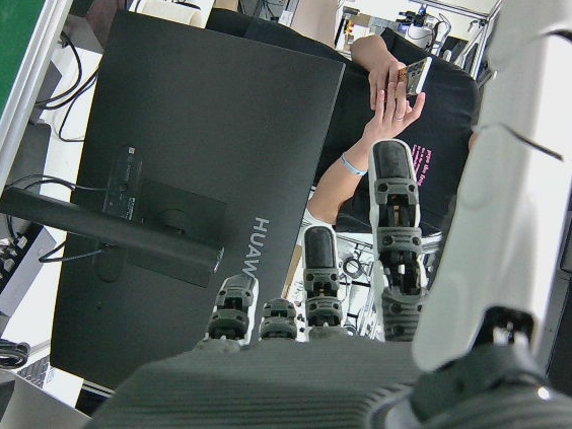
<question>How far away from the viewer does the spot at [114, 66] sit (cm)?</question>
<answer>62.5</answer>
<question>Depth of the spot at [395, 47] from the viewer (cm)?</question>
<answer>128.9</answer>
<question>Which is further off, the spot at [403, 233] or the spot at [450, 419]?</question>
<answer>spot at [403, 233]</answer>
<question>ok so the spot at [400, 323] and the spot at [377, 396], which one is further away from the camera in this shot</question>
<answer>spot at [400, 323]</answer>
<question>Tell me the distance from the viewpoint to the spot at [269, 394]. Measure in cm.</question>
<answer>8.2</answer>
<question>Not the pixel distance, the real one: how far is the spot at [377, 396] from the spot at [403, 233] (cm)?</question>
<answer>11.2</answer>
